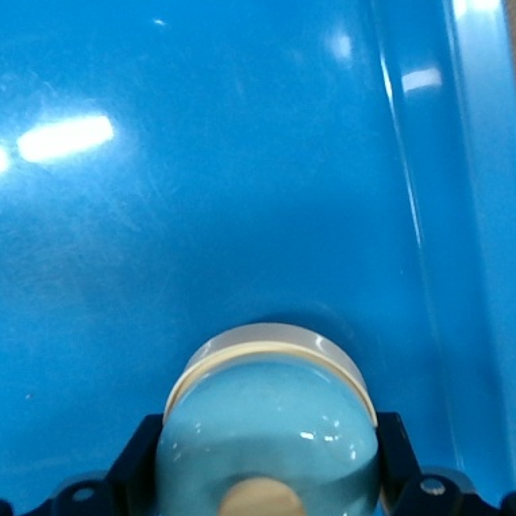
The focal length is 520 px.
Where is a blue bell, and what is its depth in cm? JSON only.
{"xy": [269, 446], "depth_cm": 11.6}
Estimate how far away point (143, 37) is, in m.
0.144
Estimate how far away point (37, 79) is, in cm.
14.8
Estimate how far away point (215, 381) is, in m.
0.125
